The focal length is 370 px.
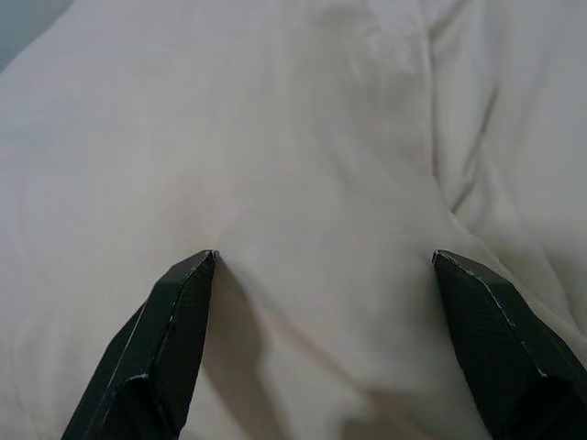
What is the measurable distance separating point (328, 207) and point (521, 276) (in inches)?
2.32

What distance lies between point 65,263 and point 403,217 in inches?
4.39

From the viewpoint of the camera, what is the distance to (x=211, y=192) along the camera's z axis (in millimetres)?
121

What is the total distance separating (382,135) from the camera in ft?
0.436

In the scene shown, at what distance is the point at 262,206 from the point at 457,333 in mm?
65

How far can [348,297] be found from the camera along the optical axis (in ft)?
0.341

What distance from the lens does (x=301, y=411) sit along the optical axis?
0.335 ft

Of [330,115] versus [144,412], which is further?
[330,115]

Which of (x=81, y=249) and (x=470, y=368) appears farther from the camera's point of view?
(x=81, y=249)

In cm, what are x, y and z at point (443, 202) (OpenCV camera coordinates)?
(4.9, -0.4, 12.1)

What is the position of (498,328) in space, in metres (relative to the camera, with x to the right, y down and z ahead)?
(0.043, 0.024, 0.077)

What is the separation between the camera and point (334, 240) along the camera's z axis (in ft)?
0.364

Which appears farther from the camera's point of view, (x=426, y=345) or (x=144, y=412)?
(x=426, y=345)

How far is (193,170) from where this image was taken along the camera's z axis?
0.412ft

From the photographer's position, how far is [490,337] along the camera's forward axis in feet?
0.264

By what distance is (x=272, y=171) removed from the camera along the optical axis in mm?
123

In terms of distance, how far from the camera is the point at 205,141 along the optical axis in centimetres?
13.1

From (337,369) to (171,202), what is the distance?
0.240ft

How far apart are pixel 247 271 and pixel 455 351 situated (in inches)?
2.36

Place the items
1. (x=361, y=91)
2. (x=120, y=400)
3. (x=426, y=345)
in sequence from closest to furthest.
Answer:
1. (x=120, y=400)
2. (x=426, y=345)
3. (x=361, y=91)

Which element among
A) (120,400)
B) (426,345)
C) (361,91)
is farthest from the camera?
(361,91)

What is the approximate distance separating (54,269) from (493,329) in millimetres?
131

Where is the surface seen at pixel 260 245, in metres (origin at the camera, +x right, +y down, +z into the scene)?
(-0.010, 0.009, 0.111)
